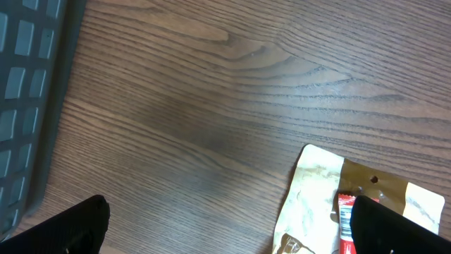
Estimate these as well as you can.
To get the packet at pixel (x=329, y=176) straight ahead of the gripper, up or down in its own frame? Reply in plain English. To aim directly at the packet at pixel (x=329, y=176), the end effector must shift, in its own frame, down.
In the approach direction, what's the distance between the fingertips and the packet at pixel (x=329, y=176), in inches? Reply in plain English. Moving straight along its axis, the tool tip reaches the level of the packet at pixel (x=329, y=176) after 4.9 inches.
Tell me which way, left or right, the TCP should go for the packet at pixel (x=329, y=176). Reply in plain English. To center on the packet at pixel (x=329, y=176), the arm must translate right.
